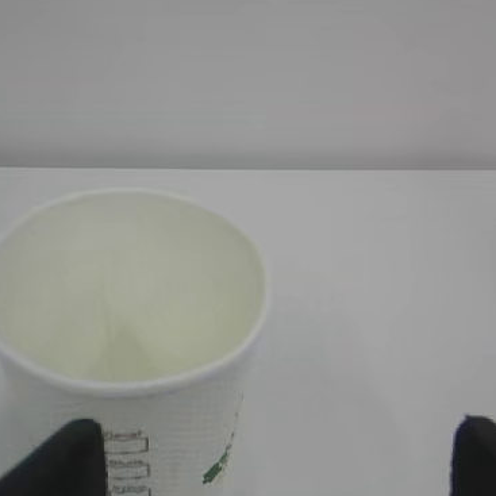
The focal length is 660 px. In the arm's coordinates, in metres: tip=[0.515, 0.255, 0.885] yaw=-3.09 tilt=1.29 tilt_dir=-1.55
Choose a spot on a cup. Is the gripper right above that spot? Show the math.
Cup: pixel (126, 368)
Where the gripper would land: below the picture
Error right in the picture ≈ -0.049 m
Error up in the picture ≈ 0.112 m
Picture right, in the arm's axes = (cos(yaw), sin(yaw)) = (cos(-3.09), sin(-3.09)) = (-0.999, -0.052)
Picture up, in the arm's axes = (-sin(yaw), cos(yaw)) = (0.052, -0.999)
Move = error right × picture right + error up × picture up = -0.049 × (-0.999, -0.052) + 0.112 × (0.052, -0.999) = (0.055, -0.109) m
Goal = tip + move = (0.515, 0.255) + (0.055, -0.109) = (0.570, 0.146) m
Distance to move = √(0.055² + (-0.109)²) = 0.122 m
Lined up (within 0.02 m)? 0.122 ≥ 0.02, so no
